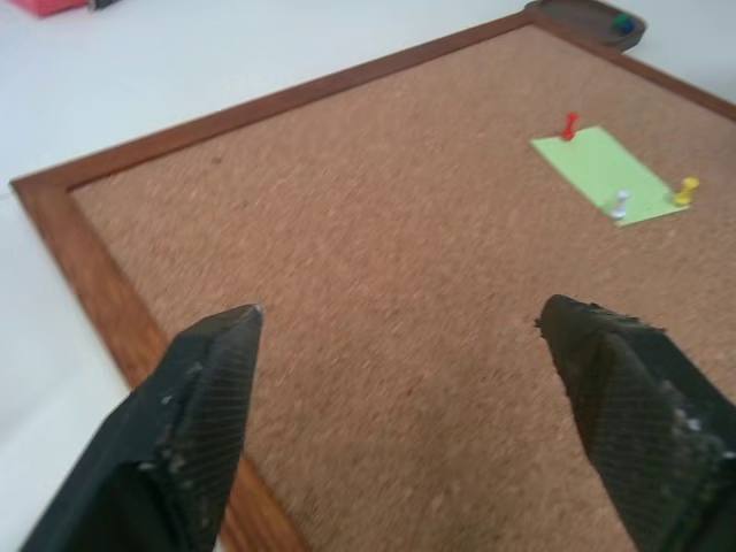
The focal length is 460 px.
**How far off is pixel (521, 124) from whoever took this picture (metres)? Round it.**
0.27

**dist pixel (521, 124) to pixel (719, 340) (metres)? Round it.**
0.15

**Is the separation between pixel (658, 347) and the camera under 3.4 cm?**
no

